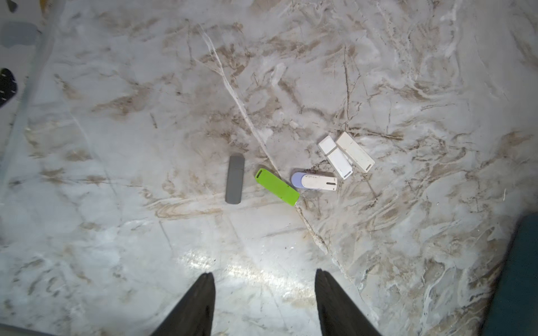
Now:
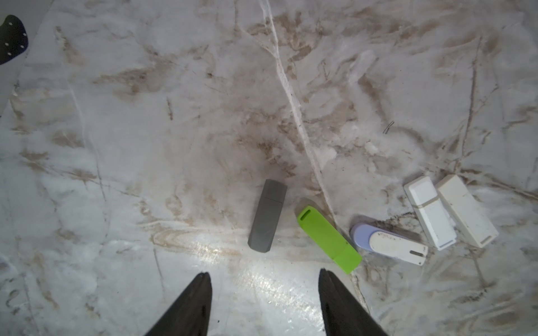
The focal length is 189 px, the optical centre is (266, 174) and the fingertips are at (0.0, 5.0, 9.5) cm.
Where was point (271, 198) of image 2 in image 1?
[235, 167]
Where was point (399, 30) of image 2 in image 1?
[297, 48]
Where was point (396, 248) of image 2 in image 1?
[318, 182]
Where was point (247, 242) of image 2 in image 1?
[224, 201]
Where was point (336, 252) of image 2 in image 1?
[283, 193]
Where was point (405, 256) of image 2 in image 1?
[324, 186]
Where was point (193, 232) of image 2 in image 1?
[186, 203]
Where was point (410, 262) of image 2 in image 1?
[328, 189]
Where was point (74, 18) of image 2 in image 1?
[68, 67]
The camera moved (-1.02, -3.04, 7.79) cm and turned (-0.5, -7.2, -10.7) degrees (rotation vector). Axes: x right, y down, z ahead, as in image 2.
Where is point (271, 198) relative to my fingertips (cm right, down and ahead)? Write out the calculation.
Match in image 1: (235, 167)
Lens distortion: small, but non-square pixels can throw off triangulation
Estimated depth ≈ 14.7 cm
Right of the camera = (x − centre x) × depth / focal length = (271 − 266) × 14.7 / 189 = 0.4 cm
Down from the camera = (y − centre y) × depth / focal length = (198 − 174) × 14.7 / 189 = 1.9 cm
From the fingertips = (right, down, depth) − fingertips = (0.4, 1.9, 14.7) − (0.0, 5.0, 9.5) = (0.4, -3.1, 5.2) cm
Between the fingers? no
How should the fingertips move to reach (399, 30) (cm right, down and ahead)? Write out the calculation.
Match in image 1: (297, 48)
Lens distortion: small
Corrected for the turn = (297, 48) rotated by (0.5, 7.2, 10.7) degrees = (347, 51)
Shift in x = 347 − 399 = -52 px
Pixels from centre = 347 − 266 = 81 px
Depth = (focal length × move right − pixels from centre × move ahead) / shift = (189 × (-1.02) − 81 × 7.79) / (-52) = (-192.78 − 630.99) / (-52) = -823.77 / (-52) = 15.8 cm
Right of the camera ≈ 11.2 cm
Down from the camera ≈ -11.3 cm
From the fingertips = (right, down, depth) − fingertips = (11.2, -11.3, 15.8) − (0.0, 5.0, 9.5) = (11.2, -16.3, 6.3) cm
Between the fingers? no
